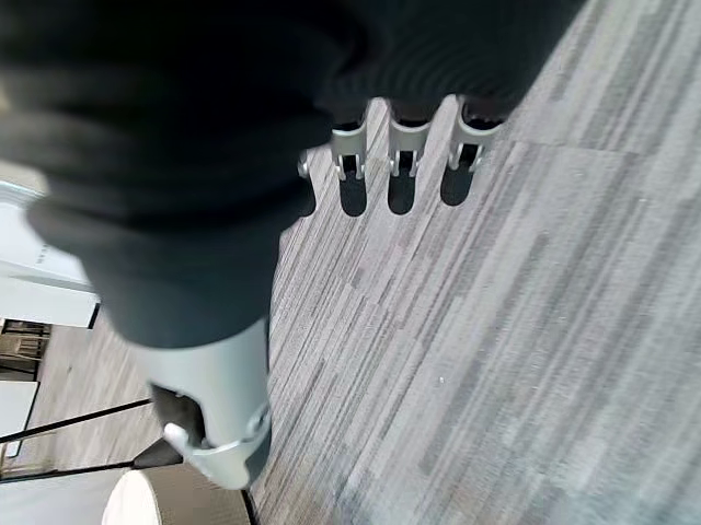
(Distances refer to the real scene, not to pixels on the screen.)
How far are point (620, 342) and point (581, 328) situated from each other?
1.61 inches

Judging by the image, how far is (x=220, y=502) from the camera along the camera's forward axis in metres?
0.821

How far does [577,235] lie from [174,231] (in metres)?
0.530

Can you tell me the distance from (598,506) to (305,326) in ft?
1.807

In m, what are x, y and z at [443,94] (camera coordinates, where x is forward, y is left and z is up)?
(0.075, -0.023, 0.040)

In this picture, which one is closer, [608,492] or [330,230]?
[608,492]

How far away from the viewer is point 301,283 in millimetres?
811

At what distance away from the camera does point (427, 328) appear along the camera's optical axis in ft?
1.872

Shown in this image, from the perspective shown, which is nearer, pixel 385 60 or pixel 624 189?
pixel 385 60

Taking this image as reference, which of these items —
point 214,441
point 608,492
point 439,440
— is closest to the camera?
point 214,441

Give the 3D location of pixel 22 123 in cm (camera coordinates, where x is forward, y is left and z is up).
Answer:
(4.7, 4.3, 2.1)

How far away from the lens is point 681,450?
35.0 cm

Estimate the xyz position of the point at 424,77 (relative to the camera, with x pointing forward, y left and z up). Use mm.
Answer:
(70, -18, 41)

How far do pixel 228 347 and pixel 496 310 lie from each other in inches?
19.94

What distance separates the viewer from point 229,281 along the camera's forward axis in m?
0.063

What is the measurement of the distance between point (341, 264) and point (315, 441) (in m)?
0.361

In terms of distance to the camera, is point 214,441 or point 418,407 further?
point 418,407

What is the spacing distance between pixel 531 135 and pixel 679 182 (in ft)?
0.630

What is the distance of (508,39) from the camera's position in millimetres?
64

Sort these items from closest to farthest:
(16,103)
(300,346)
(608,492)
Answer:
(16,103), (608,492), (300,346)

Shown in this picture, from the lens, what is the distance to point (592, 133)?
18.30 inches

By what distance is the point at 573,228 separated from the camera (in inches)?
18.06

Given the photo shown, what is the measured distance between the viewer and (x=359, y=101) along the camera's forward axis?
0.071m
